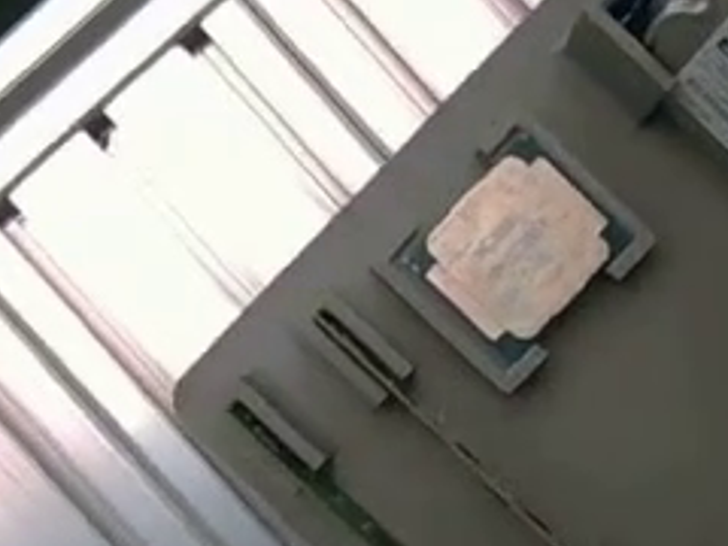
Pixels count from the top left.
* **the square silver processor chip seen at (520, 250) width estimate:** 5cm
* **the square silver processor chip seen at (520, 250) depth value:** 35cm
